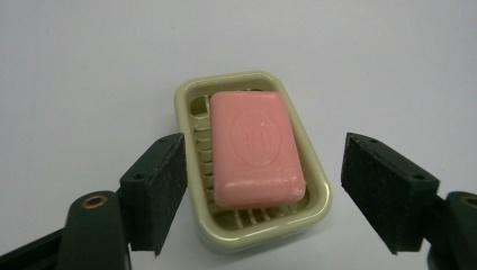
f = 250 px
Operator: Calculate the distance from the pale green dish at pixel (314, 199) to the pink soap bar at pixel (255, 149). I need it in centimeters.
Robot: About 5.0 cm
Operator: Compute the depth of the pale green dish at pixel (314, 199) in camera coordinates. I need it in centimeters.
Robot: About 15.2 cm
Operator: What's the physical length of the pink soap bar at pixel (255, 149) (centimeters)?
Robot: About 7.5 cm
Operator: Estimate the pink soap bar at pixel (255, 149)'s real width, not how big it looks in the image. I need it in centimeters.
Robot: About 5.1 cm
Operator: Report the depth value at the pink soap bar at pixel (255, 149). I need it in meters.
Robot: About 0.143 m
